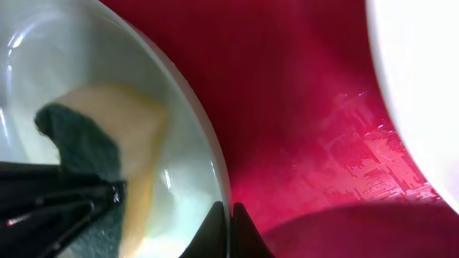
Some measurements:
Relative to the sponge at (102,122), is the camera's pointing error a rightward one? Yes
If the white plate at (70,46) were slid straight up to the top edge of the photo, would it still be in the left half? Yes
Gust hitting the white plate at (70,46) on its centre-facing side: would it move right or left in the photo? Left
